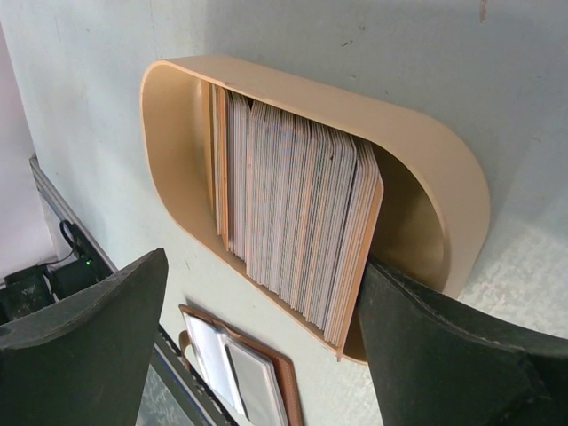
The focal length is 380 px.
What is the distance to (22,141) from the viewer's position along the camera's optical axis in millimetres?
706

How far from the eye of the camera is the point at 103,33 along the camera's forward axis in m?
0.317

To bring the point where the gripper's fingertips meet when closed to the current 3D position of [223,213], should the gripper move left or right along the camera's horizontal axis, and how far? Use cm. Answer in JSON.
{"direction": "left", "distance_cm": 2.2}

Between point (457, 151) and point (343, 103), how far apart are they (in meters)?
0.043

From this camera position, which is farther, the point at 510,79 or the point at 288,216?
the point at 288,216

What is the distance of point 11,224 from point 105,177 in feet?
1.661

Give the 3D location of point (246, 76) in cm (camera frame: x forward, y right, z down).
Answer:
(16.6, -1.7, -5.9)

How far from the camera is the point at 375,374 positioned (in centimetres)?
12.0

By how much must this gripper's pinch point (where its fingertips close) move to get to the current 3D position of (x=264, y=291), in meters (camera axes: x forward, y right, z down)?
(0.045, 0.000, 0.023)

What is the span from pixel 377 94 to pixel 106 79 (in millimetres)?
284

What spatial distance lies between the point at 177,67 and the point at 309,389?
23.4 centimetres

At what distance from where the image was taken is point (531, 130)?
0.418 feet

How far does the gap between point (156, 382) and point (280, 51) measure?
0.578 metres

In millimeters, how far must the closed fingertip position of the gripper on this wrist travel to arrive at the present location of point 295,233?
21

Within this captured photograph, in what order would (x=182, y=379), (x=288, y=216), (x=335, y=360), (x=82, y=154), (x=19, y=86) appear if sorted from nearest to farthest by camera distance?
(x=288, y=216), (x=335, y=360), (x=82, y=154), (x=182, y=379), (x=19, y=86)

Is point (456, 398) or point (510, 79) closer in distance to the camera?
point (456, 398)

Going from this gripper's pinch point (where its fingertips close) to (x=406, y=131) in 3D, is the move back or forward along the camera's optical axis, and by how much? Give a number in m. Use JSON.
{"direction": "back", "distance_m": 0.023}

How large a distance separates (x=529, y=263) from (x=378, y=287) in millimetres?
64

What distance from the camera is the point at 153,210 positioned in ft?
1.234

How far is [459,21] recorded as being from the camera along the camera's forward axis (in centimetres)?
13.0

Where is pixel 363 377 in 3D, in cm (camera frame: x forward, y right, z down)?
(23.2, 4.7, 9.9)

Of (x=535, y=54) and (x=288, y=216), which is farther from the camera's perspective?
(x=288, y=216)

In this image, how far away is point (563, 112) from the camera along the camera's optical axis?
0.120 meters

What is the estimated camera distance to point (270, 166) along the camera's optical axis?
16.0 cm

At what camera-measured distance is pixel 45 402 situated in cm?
6.3

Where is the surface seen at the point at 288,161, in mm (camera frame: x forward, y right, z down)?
(151, 2, -20)

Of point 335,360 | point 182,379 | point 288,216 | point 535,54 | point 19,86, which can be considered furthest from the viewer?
point 19,86
